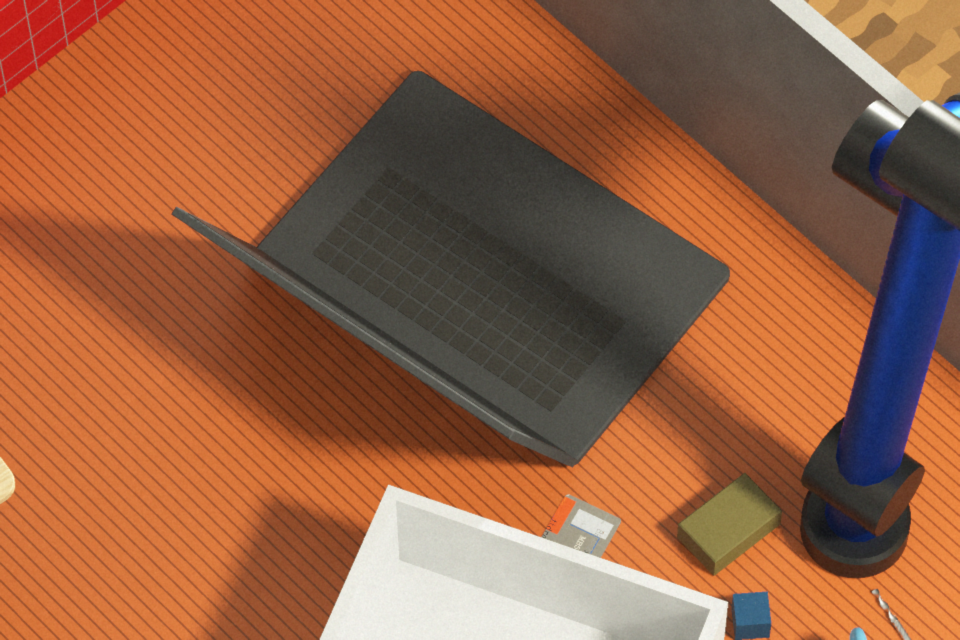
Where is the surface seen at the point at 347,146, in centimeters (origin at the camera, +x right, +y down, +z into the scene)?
(-11.9, -15.6, 380.9)

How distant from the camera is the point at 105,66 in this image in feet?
12.684

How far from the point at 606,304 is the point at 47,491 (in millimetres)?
517

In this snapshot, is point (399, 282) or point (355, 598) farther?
point (399, 282)

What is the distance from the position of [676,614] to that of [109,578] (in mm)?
494

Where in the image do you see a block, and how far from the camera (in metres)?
[729,524], 3.607 metres

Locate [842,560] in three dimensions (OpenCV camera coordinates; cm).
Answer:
(30.7, 20.4, 358.7)

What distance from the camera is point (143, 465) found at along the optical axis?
12.047ft

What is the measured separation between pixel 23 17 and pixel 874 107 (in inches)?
33.01

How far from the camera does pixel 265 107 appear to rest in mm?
3844

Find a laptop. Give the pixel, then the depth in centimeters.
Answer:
(487, 269), 374.7 centimeters

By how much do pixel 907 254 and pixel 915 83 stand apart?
166.5cm

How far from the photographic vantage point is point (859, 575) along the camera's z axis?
3.605m

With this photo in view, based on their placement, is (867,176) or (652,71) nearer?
(867,176)

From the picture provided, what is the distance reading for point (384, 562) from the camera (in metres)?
3.562

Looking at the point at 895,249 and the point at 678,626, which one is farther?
the point at 678,626

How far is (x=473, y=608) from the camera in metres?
3.601

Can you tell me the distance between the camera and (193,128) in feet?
12.578

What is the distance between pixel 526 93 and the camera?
12.626 ft
